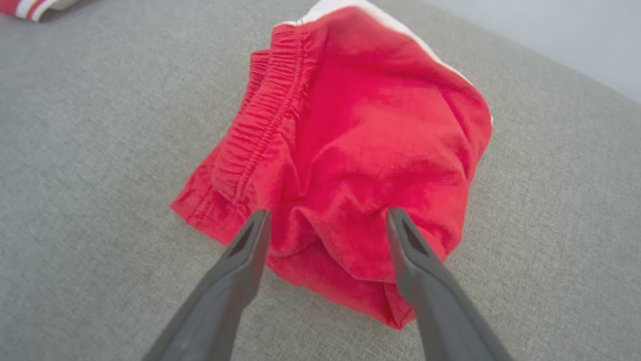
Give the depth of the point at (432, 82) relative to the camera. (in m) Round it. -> Around 0.17 metres.
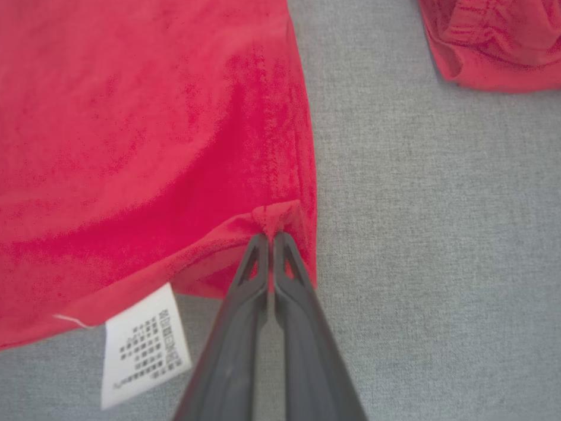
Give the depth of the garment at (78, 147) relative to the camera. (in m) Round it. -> Around 0.17 metres.
